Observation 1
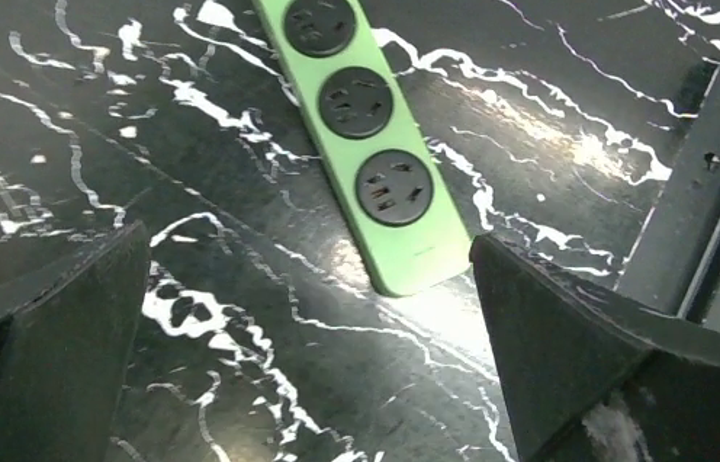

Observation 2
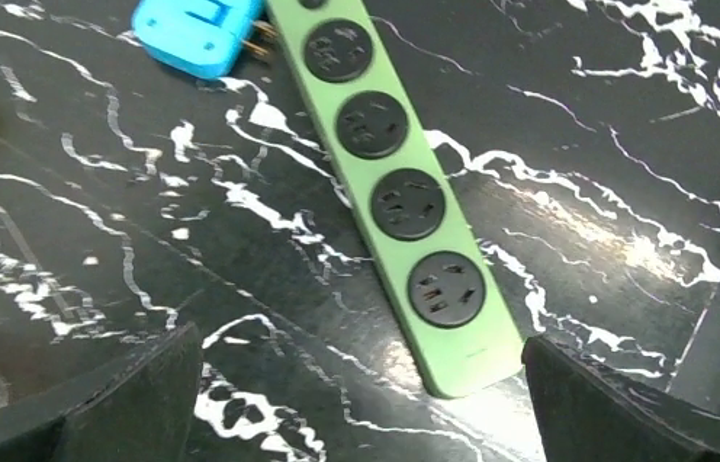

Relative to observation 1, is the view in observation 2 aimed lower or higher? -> Higher
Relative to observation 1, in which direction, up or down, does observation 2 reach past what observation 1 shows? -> Up
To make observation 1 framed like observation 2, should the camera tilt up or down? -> Up
